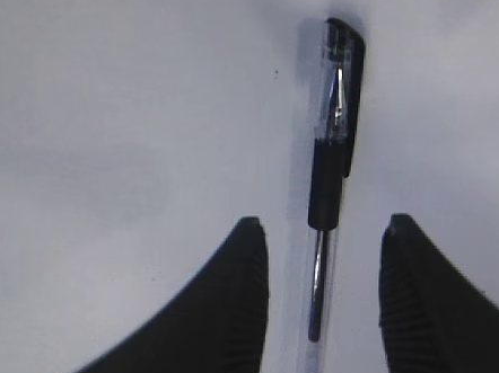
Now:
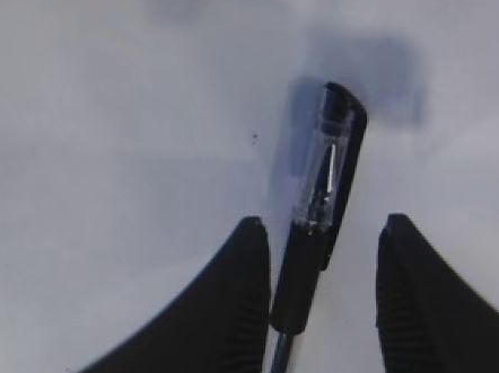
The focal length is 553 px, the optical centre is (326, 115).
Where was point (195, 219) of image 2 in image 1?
[237, 144]
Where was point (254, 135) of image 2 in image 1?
[275, 70]
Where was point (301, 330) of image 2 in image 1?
[335, 227]
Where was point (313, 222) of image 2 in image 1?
[331, 135]
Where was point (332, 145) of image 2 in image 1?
[338, 70]
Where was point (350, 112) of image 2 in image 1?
[349, 40]
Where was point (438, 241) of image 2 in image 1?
[442, 146]
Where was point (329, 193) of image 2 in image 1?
[340, 109]
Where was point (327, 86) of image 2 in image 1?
[329, 21]
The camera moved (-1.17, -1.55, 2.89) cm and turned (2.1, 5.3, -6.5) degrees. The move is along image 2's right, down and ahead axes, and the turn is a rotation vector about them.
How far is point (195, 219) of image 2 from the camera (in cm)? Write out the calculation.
Match in image 1: (237, 144)
Lens distortion: small
Without the rotation = (237, 144) rotated by (-2.1, -5.3, 6.5) degrees = (179, 152)
Disparity in y = 152 - 219 = -67 px
Pixels from centre = 152 - 115 = 37 px
Depth = (focal length × move down - pixels from centre × move ahead) / disparity = (553 × (-1.55) - 37 × 2.89) / (-67) = (-857.15 - 106.93) / (-67) = -964.08 / (-67) = 14.4 cm
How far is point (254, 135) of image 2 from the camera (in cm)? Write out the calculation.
Match in image 1: (275, 70)
Lens distortion: small
Without the rotation = (275, 70) rotated by (-2.1, -5.3, 6.5) degrees = (227, 81)
Disparity in y = 81 - 135 = -54 px
Pixels from centre = 81 - 115 = -34 px
Depth = (focal length × move down - pixels from centre × move ahead) / disparity = (553 × (-1.55) - (-34) × 2.89) / (-54) = (-857.15 - (-98.26)) / (-54) = -758.89 / (-54) = 14.1 cm
